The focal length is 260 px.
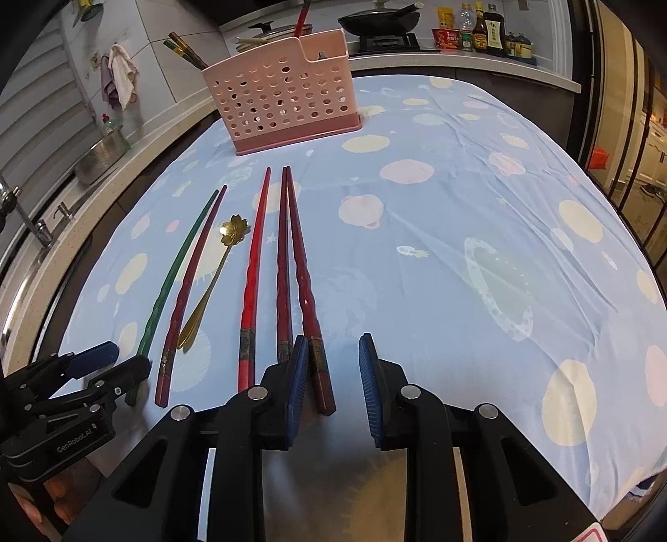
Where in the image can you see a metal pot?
[99,154]

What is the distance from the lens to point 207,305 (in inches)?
6.51

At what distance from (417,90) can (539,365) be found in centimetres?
51.4

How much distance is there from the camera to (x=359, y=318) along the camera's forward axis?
0.14 m

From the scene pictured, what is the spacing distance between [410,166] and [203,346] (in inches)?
8.79

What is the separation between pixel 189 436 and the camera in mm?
53

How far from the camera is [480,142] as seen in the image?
22.9 cm

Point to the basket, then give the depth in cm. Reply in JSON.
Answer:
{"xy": [283, 96], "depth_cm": 25.4}

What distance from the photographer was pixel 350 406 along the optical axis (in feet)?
0.36

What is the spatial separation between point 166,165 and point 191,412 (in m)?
0.69

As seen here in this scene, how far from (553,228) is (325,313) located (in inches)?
7.18

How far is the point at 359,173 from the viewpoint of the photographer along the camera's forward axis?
222 mm

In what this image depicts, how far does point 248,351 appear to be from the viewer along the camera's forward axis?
0.13m

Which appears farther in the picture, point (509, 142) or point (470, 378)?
point (509, 142)

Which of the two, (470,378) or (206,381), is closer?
(470,378)

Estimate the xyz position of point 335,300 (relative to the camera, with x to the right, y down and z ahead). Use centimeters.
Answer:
(0.0, 1.2, 14.7)

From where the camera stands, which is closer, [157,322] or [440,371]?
[440,371]

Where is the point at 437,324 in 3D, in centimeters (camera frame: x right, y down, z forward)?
(5.2, 2.3, 12.5)

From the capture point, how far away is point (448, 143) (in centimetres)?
23.5
